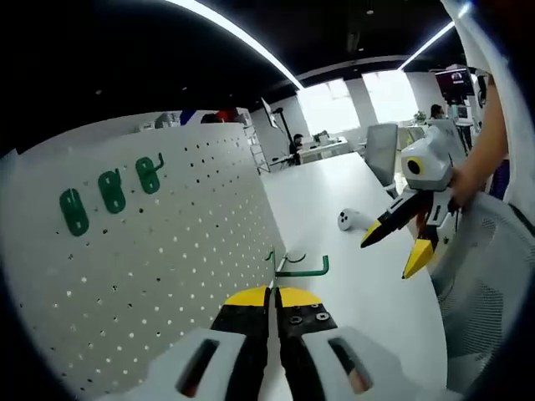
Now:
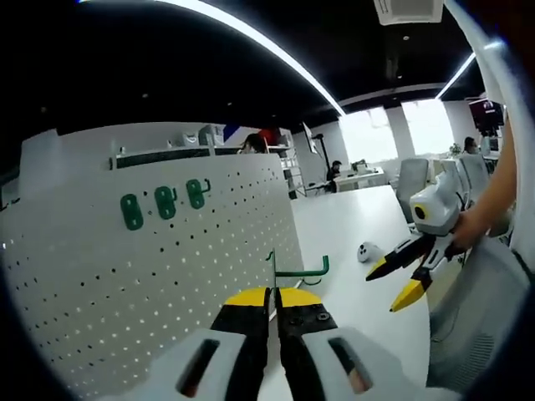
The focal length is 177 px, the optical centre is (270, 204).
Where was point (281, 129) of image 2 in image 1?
[238, 109]
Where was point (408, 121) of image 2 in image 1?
[369, 91]
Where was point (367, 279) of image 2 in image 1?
[362, 246]
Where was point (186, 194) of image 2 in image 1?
[137, 177]
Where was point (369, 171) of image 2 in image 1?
[332, 141]
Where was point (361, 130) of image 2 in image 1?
[320, 102]
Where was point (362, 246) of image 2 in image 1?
[342, 214]
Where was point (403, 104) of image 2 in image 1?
[363, 75]
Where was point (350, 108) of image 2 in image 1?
[309, 81]
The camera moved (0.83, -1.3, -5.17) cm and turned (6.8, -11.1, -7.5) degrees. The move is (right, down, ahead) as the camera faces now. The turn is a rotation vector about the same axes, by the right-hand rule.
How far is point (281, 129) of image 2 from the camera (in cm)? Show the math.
Same point in image 1: (238, 109)
Lens distortion: too large to triangulate
Depth ≈ 479.4 cm
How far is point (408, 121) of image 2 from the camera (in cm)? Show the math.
Same point in image 1: (369, 91)
Lens distortion: too large to triangulate
Depth ≈ 390.2 cm
